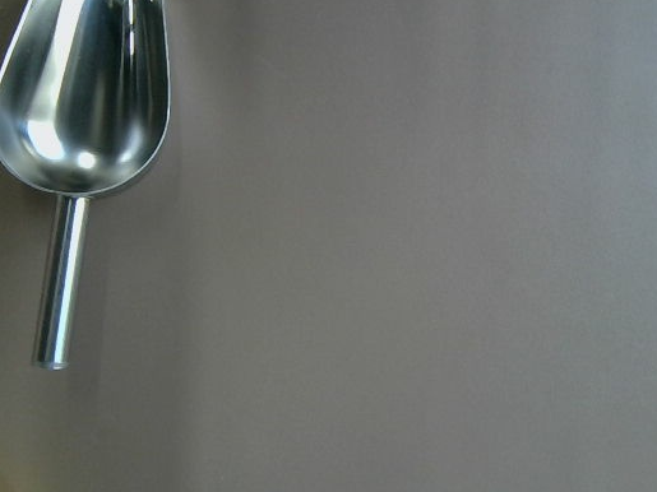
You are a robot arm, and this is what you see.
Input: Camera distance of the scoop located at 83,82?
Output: 34.8 cm
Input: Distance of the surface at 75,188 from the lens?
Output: 33.5 cm
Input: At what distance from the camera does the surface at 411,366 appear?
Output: 38.7 cm
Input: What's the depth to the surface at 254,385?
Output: 38.4 cm
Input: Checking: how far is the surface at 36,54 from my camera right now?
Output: 33.9 cm
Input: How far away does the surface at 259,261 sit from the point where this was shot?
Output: 37.8 cm
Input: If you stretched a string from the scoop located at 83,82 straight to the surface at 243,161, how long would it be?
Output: 10.2 cm
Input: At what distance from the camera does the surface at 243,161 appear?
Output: 37.3 cm
